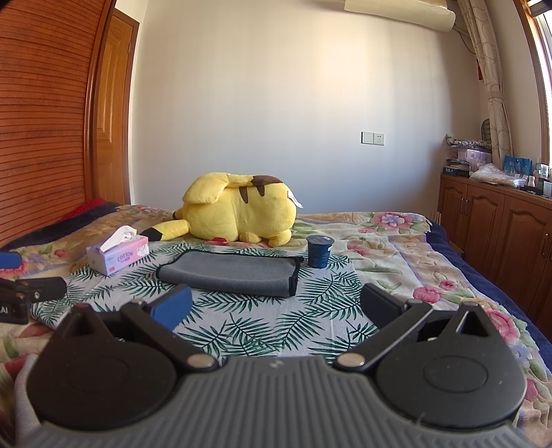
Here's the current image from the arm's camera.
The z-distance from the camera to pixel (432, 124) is 1.5 m.
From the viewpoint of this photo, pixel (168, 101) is 1.7 m away.
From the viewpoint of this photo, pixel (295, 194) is 1.8 m away.
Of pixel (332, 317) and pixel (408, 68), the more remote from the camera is pixel (408, 68).
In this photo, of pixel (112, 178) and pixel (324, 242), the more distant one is pixel (112, 178).
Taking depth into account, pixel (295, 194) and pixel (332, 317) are 1.4 m apart.
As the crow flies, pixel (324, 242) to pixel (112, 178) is 1.7 m.
